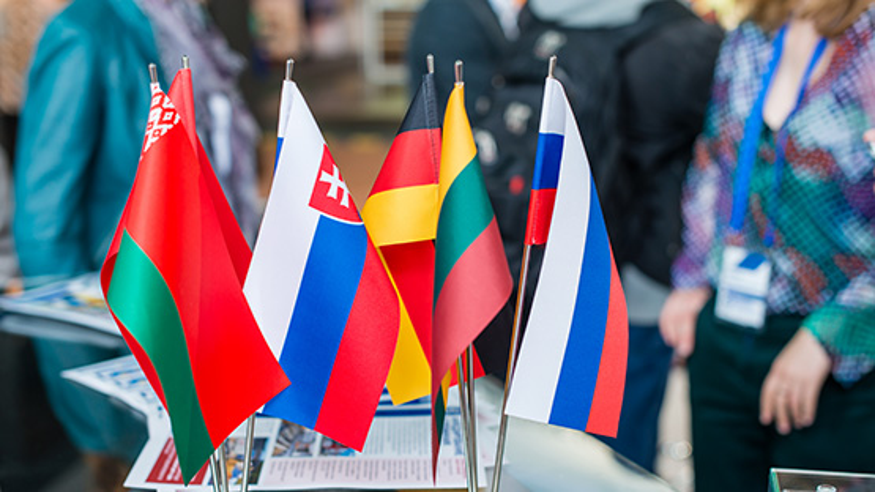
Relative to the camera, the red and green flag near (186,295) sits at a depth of 70.7 cm.
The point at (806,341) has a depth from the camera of 97.6 cm.
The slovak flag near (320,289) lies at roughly 73.2 cm from the camera.
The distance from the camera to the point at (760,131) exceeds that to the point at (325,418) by 28.4 cm.
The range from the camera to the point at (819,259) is 98.4 cm.
